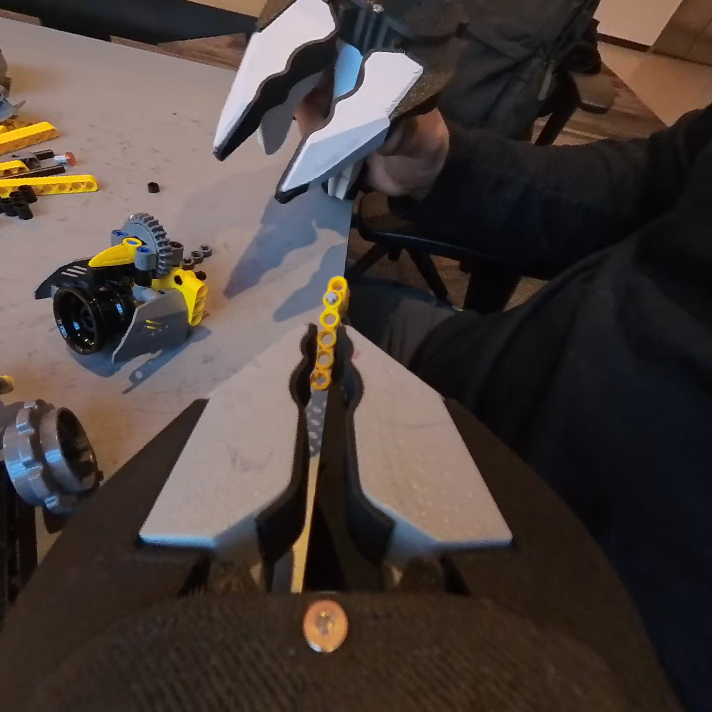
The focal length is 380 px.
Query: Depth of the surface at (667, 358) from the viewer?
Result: Maybe 145 millimeters.
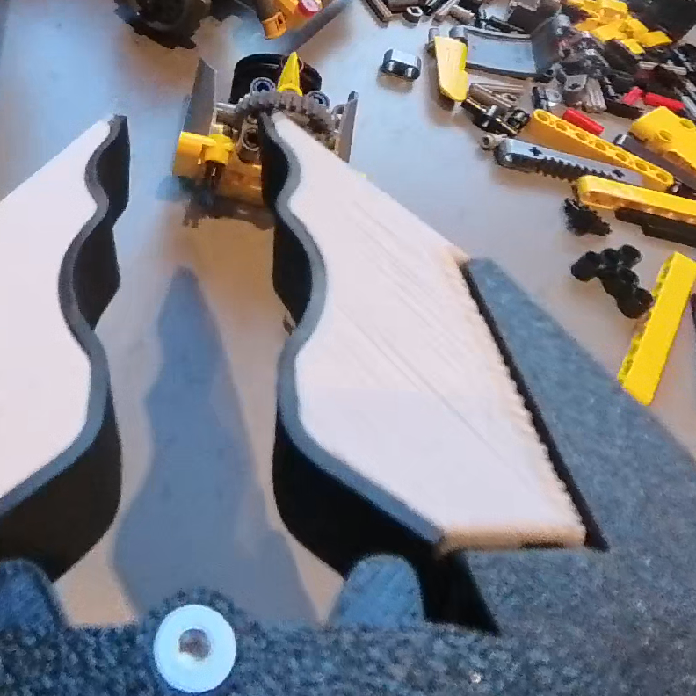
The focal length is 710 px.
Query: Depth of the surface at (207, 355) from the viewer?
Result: Maybe 198 millimeters.
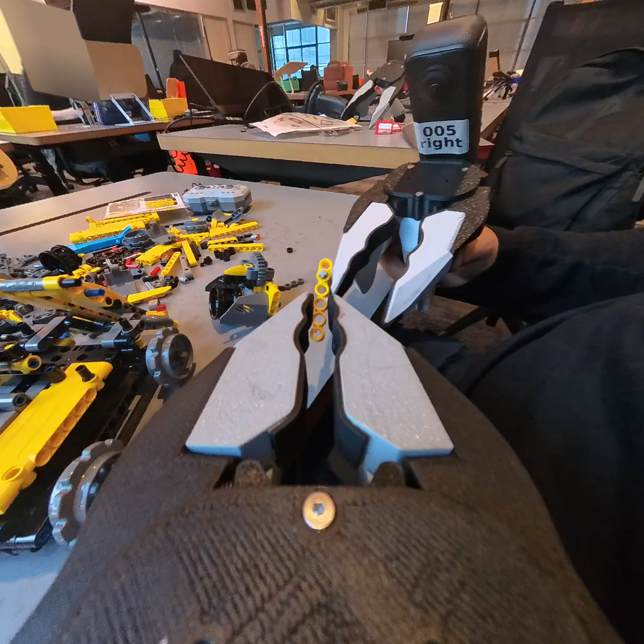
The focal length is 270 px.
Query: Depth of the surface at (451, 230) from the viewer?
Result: Maybe 182 millimeters.
